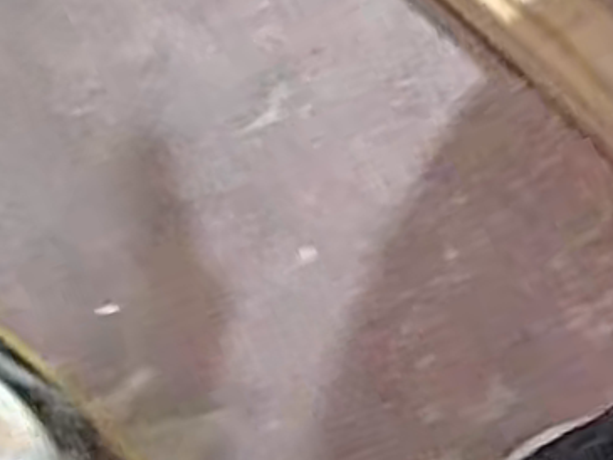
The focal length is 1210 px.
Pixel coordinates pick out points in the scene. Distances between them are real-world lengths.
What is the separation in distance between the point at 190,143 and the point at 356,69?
0.159 meters

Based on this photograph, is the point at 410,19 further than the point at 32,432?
Yes

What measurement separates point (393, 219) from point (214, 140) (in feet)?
0.542

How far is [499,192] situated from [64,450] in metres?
0.414

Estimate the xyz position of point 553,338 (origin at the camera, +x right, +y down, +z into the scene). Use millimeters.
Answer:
(195, 86, 998)

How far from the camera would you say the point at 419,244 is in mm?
1023

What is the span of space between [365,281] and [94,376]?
0.235m

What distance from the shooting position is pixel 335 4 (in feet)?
3.512

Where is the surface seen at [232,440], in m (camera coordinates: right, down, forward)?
(-0.059, 0.166, 0.966)

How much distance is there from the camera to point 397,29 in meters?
1.066

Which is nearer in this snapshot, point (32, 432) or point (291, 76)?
point (32, 432)

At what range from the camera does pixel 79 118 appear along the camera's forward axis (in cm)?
102.4

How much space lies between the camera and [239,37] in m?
1.056

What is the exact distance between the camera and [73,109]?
1026 millimetres

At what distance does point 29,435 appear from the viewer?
0.944 metres

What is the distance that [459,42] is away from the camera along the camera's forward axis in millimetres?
1066

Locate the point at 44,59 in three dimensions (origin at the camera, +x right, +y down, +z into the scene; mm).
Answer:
(-227, -148, 1035)

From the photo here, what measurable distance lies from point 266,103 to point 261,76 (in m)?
0.025

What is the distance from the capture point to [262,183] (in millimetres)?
1025

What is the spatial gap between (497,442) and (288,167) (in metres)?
0.279
